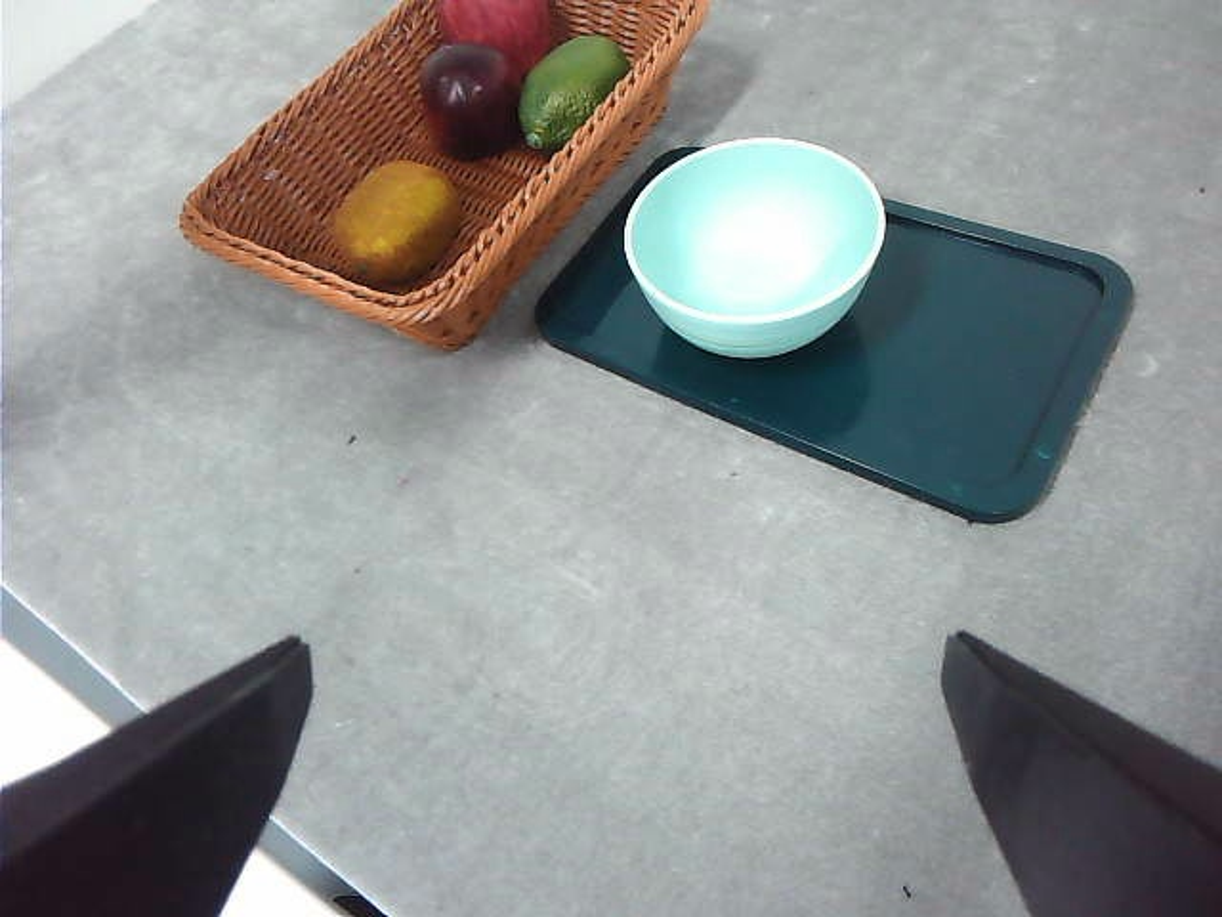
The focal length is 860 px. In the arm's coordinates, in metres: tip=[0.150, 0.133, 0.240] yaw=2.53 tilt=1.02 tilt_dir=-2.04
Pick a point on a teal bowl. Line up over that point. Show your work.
Teal bowl: pixel (755, 243)
Where the gripper would land: (759, 915)
Offset right in the picture ≈ 0.025 m
Offset up in the picture ≈ 0.309 m
Picture right, in the arm's axes = (cos(yaw), sin(yaw)) = (cos(2.53), sin(2.53)) = (-0.819, 0.574)
Picture up, in the arm's axes = (-sin(yaw), cos(yaw)) = (-0.574, -0.819)
Move = offset right · picture right + offset up · picture up = 0.025 · (-0.819, 0.574) + 0.309 · (-0.574, -0.819) = (-0.198, -0.239) m
New position = tip + move = (0.150, 0.133) + (-0.198, -0.239) = (-0.048, -0.106) m
Distance to move = √((-0.198)² + (-0.239)²) = 0.310 m
Lined up before moving (within 0.02 m)? 0.310 ≥ 0.02, so no
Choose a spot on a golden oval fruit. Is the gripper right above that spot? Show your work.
Golden oval fruit: pixel (396, 220)
Where the gripper would land: (759, 915)
Offset right in the picture ≈ -0.156 m
Offset up in the picture ≈ 0.315 m
Picture right, in the arm's axes = (cos(yaw), sin(yaw)) = (cos(2.53), sin(2.53)) = (-0.819, 0.574)
Picture up, in the arm's axes = (-sin(yaw), cos(yaw)) = (-0.574, -0.819)
Move = offset right · picture right + offset up · picture up = -0.156 · (-0.819, 0.574) + 0.315 · (-0.574, -0.819) = (-0.053, -0.348) m
New position = tip + move = (0.150, 0.133) + (-0.053, -0.348) = (0.097, -0.215) m
Distance to move = √((-0.053)² + (-0.348)²) = 0.352 m
Lined up (within 0.02 m)? 0.352 ≥ 0.02, so no
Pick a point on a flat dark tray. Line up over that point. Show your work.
Flat dark tray: pixel (995, 363)
Where the gripper would land: (759, 915)
Offset right in the picture ≈ 0.129 m
Offset up in the picture ≈ 0.226 m
Picture right, in the arm's axes = (cos(yaw), sin(yaw)) = (cos(2.53), sin(2.53)) = (-0.819, 0.574)
Picture up, in the arm's axes = (-sin(yaw), cos(yaw)) = (-0.574, -0.819)
Move = offset right · picture right + offset up · picture up = 0.129 · (-0.819, 0.574) + 0.226 · (-0.574, -0.819) = (-0.235, -0.111) m
New position = tip + move = (0.150, 0.133) + (-0.235, -0.111) = (-0.085, 0.022) m
Distance to move = √((-0.235)² + (-0.111)²) = 0.260 m
Lined up before moving (within 0.02 m)? 0.260 ≥ 0.02, so no
